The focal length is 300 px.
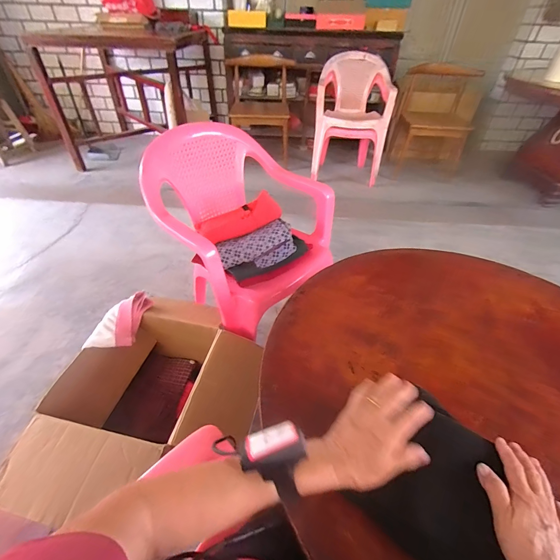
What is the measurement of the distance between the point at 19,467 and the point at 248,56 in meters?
2.423

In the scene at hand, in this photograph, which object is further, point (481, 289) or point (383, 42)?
point (383, 42)

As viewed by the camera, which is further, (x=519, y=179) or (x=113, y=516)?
(x=519, y=179)

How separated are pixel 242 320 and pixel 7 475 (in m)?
0.579

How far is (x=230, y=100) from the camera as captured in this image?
86.32 inches

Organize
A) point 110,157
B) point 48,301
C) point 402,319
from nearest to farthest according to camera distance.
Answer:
point 402,319 < point 48,301 < point 110,157

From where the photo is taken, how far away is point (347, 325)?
0.632 m

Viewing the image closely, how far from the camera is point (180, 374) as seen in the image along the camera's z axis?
941 mm

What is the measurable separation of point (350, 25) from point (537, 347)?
2344 mm

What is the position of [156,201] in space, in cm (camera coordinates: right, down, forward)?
(-34.9, -22.2, 85.9)

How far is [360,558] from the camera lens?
1.149 feet

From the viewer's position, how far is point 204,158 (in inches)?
39.65

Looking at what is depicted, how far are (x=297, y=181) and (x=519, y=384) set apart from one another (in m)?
0.819

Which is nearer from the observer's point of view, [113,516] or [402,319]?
[113,516]

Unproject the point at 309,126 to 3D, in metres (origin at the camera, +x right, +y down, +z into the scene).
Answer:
(0.242, -1.244, 2.462)

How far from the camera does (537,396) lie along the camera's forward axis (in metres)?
0.518

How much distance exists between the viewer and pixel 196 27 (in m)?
2.085

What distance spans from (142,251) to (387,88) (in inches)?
70.39

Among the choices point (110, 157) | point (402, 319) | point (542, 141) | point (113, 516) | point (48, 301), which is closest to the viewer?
point (113, 516)

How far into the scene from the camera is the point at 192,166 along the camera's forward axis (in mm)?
985

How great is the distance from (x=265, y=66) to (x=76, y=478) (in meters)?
2.424

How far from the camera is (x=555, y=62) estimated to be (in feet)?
5.438

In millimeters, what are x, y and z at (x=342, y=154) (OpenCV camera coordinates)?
(477, -956, 2308)
